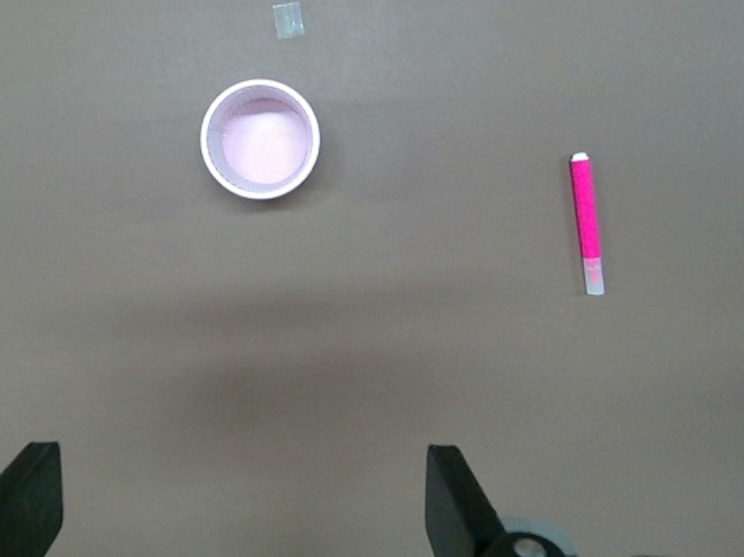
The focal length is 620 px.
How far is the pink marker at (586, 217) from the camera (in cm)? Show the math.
Actual size ~ 13.5 cm
Opposite edges: (579, 152), (595, 295)
Size in the image = sqrt((595 - 579)**2 + (295 - 152)**2) = 144 px
Distance from the camera = focal length * actual size / size in the image = 620 * 13.5 / 144 = 58.1 cm
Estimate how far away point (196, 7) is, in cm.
55.0
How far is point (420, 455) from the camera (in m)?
0.60
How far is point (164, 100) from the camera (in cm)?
56.1
